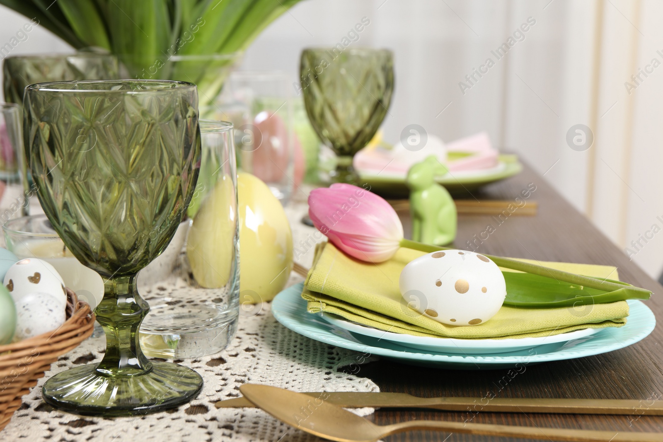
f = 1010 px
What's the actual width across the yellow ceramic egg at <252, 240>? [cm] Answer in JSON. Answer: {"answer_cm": 7.1}
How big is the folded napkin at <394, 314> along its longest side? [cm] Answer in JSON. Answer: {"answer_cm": 18.4}
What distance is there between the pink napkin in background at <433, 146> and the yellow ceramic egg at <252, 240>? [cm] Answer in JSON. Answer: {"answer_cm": 38.4}
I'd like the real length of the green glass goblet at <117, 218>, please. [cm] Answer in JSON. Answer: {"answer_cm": 17.0}
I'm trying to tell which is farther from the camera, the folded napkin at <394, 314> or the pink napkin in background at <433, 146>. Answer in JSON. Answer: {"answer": "pink napkin in background"}
